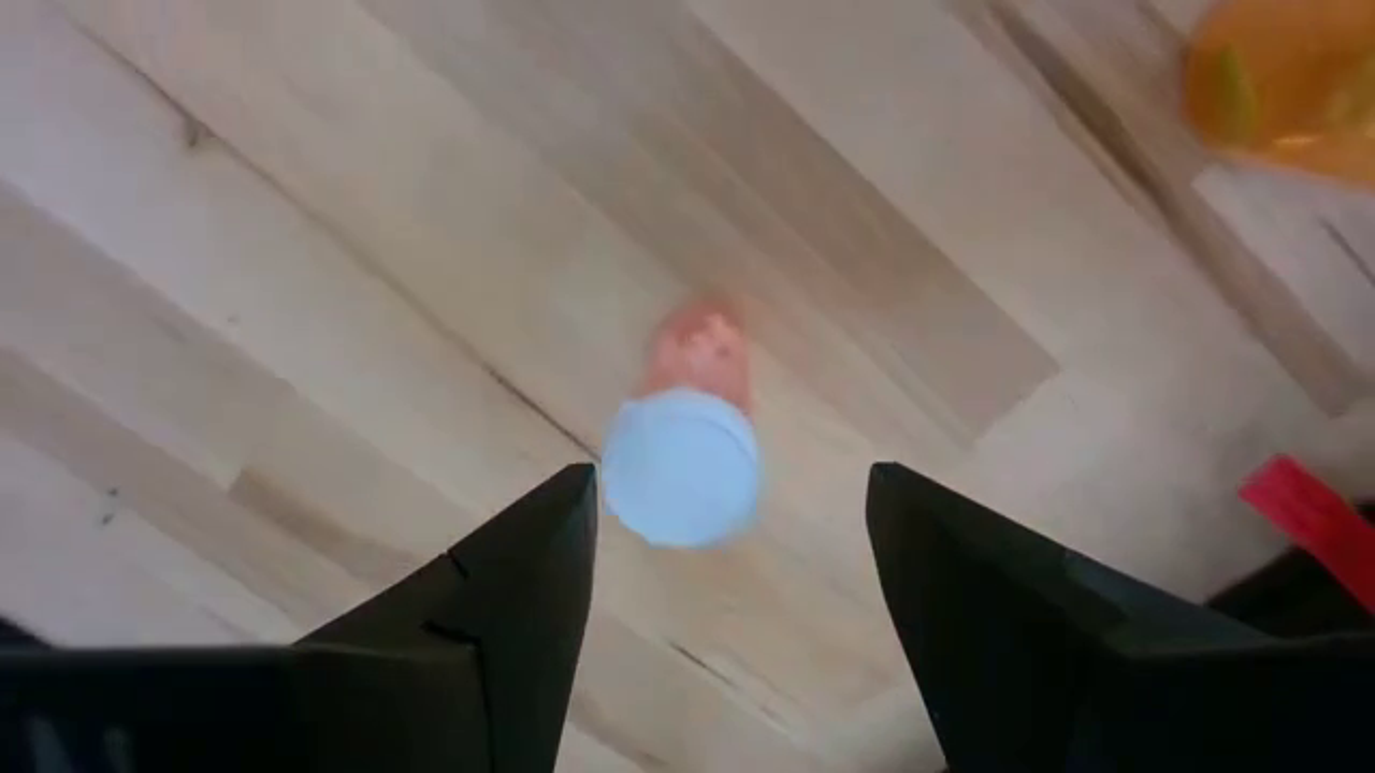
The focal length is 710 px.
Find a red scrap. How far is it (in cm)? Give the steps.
Position in the image: (1311, 516)
Edge pixels: (1307, 551), (1350, 503)
Apparent size = √((1350 − 1307)² + (551 − 503)²) = 64 px
Actual size ≈ 1.4 cm
Depth = focal length × actual size ÷ apparent size = 710 × 1.4 ÷ 64 = 15.5 cm
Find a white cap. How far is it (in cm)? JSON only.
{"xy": [682, 460], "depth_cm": 11.9}
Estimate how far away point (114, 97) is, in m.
0.17
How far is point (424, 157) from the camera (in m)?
0.16
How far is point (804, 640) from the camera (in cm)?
20.5
